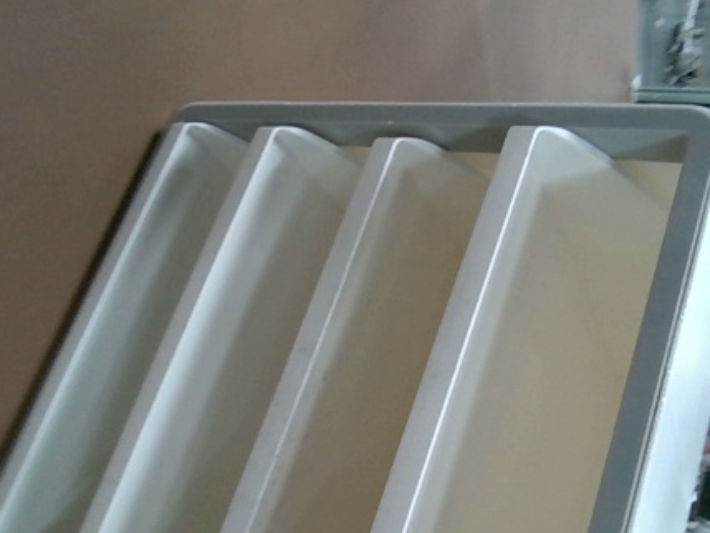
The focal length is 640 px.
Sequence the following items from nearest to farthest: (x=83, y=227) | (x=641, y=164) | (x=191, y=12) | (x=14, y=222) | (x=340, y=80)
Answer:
(x=641, y=164)
(x=14, y=222)
(x=83, y=227)
(x=191, y=12)
(x=340, y=80)

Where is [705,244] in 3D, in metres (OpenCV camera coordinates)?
(0.119, -0.008, 0.211)

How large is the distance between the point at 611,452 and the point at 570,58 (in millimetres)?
918

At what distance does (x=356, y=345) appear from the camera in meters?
0.27

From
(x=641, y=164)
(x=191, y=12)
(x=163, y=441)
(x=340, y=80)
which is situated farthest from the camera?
(x=340, y=80)

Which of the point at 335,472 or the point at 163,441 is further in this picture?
the point at 163,441

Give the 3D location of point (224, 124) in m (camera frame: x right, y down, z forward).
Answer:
(-0.069, -0.074, 0.354)

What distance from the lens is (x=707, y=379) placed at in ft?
1.18

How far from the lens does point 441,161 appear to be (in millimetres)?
289

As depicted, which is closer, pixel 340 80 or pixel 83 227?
pixel 83 227

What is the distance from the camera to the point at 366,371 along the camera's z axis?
10.56 inches

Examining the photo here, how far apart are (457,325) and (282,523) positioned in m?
0.10

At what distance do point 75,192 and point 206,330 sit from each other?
0.342 ft

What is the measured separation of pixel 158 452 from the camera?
0.29 m

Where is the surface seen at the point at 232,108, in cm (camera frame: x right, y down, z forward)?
(-6.4, -8.2, 35.1)

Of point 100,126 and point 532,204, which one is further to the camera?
point 100,126

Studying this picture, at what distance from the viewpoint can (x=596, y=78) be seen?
113.6 cm

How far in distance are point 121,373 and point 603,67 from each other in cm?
109.2

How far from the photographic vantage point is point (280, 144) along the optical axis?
1.069 feet

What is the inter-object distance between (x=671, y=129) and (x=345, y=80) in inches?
12.91

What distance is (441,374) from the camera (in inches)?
8.74

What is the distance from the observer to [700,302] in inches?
9.25

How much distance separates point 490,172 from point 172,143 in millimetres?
174
